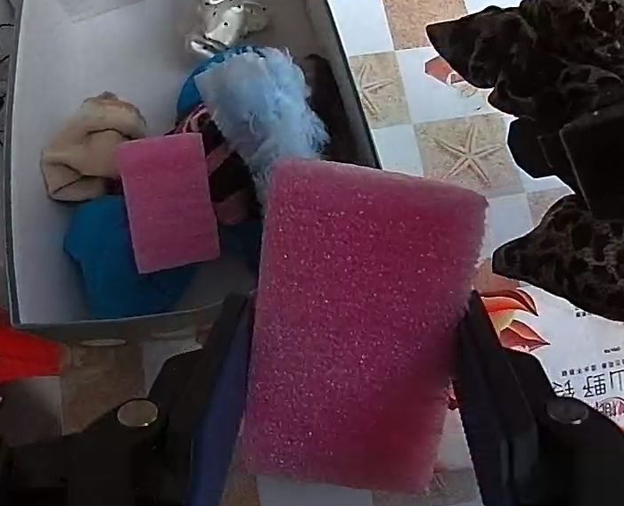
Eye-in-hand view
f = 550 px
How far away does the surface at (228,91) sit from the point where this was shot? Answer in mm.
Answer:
265 mm, roughly.
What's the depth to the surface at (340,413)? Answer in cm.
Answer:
Approximately 11 cm.
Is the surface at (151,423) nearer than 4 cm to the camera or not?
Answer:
nope
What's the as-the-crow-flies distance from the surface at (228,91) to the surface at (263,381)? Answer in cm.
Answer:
About 19 cm apart.
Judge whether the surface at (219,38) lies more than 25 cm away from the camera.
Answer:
yep
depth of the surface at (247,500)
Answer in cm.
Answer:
Estimated at 31 cm.
